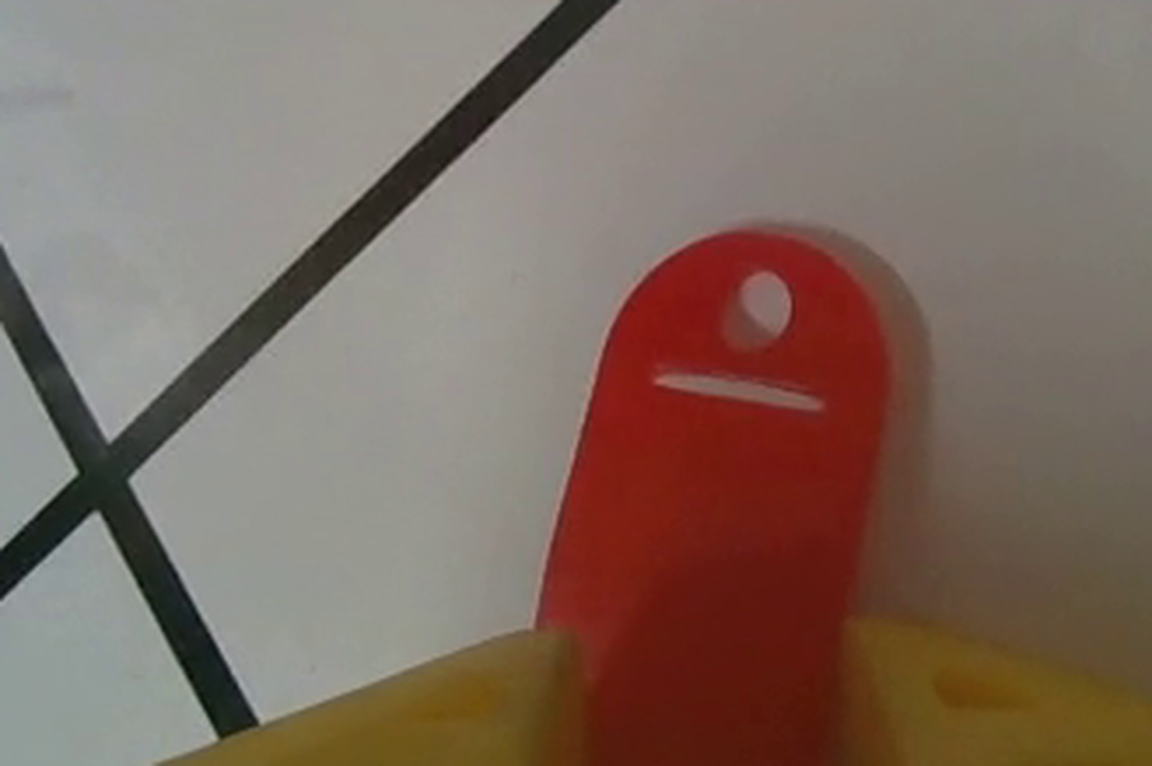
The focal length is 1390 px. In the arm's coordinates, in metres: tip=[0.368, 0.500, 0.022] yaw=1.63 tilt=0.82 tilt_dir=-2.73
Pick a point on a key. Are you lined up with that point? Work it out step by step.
Key: at (737, 536)
Where the gripper would land, going straight down: (716, 695)
Error right in the picture ≈ 0.002 m
Error up in the picture ≈ 0.011 m
Picture right, in the arm's axes = (cos(yaw), sin(yaw)) = (cos(1.63), sin(1.63)) = (-0.059, 0.998)
Picture up, in the arm's axes = (-sin(yaw), cos(yaw)) = (-0.998, -0.059)
Move = error right × picture right + error up × picture up = 0.002 × (-0.059, 0.998) + 0.011 × (-0.998, -0.059) = (-0.011, 0.001) m
New position = tip + move = (0.368, 0.500) + (-0.011, 0.001) = (0.357, 0.501) m
Distance to move = √((-0.011)² + 0.001²) = 0.011 m
Lined up (within 0.02 m)? 0.011 < 0.02, so yes
